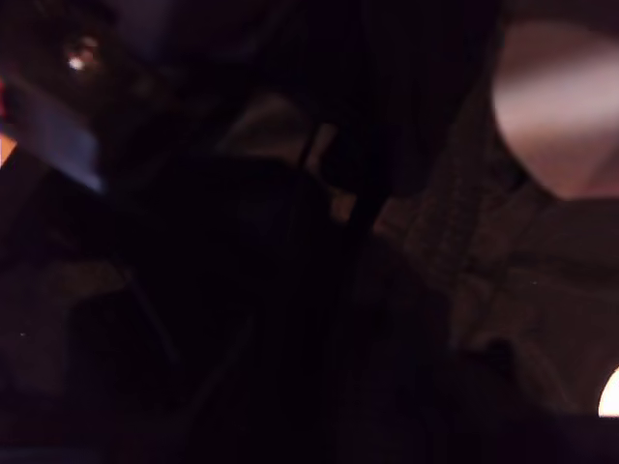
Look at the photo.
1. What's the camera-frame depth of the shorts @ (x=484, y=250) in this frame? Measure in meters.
Somewhere near 0.165 meters.
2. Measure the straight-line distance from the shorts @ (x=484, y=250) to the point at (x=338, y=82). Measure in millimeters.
About 84 millimeters apart.
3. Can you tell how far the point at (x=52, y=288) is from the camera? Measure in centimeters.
Its depth is about 15.0 centimeters.
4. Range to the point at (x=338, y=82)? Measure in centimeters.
16.9 centimeters.
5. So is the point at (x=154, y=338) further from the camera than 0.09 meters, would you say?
yes
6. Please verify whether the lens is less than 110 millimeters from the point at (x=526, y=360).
no
